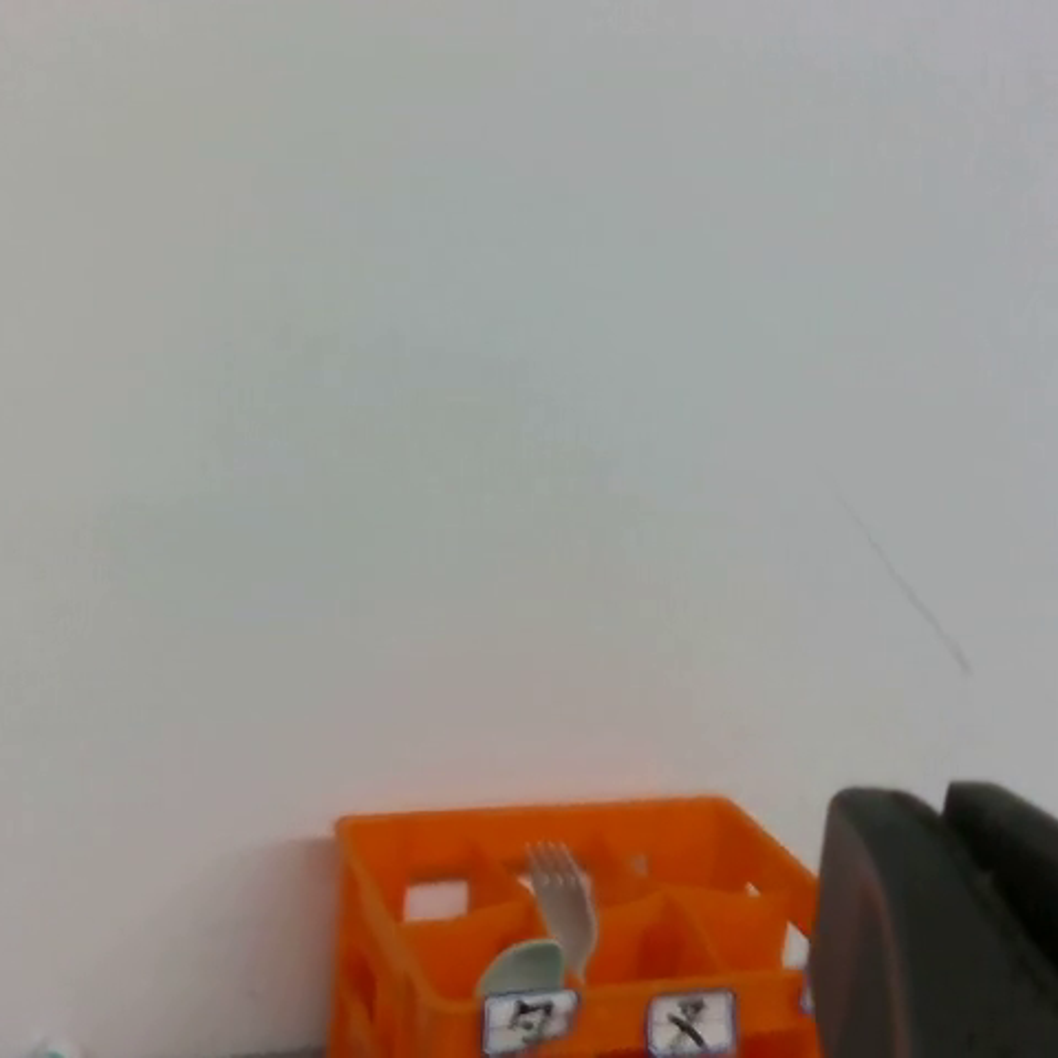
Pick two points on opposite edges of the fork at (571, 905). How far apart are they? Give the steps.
Physical size ≈ 2.3 cm
Edge pixels: (540, 917), (594, 897)
Size in the image = √((594 - 540)² + (917 - 897)²) = 58 px
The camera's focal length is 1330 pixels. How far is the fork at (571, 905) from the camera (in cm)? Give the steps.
Depth = focal length · physical size / size in the image = 1330 · 2.3 / 58 = 52.7 cm
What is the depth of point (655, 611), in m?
0.62
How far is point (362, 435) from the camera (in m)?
0.55
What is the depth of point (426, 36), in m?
0.52
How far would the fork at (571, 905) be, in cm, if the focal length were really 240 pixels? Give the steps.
Depth = focal length · physical size / size in the image = 240 · 2.3 / 58 = 9.5 cm
